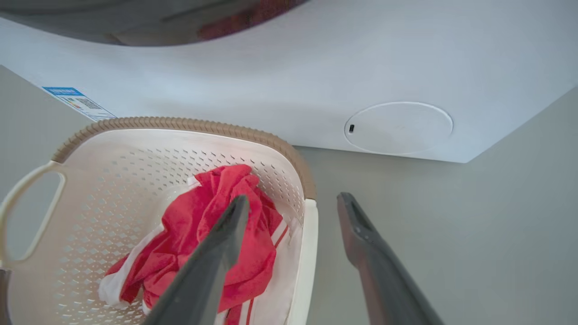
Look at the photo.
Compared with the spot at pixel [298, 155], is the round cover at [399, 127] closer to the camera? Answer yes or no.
No
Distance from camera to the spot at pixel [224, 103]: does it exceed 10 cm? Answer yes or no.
Yes
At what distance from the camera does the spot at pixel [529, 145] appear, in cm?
Estimated at 28.5 cm.
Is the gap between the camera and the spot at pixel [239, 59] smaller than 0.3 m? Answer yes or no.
Yes
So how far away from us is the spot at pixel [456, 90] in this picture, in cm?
Somewhere near 16.8 cm.
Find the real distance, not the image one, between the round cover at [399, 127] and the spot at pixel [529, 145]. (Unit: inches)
approx 8.6 in
